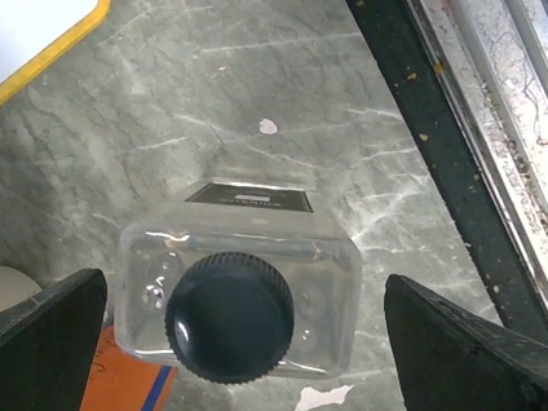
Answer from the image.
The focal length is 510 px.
Question: From the camera, how far is the point at [18, 248] in millimetres?
Answer: approx. 314 millimetres

Question: distance between the point at [263, 31] and the point at [499, 69] in millimetres?
Answer: approx. 138 millimetres

Question: How far from the camera would you say the point at [490, 92] is in millimetres?
Answer: approx. 301 millimetres

Question: Camera-to-point at [499, 69] range in millimetres?
Answer: approx. 298 millimetres

Question: How far does the camera sit from the point at [436, 145] in millimetres?
Answer: approx. 320 millimetres

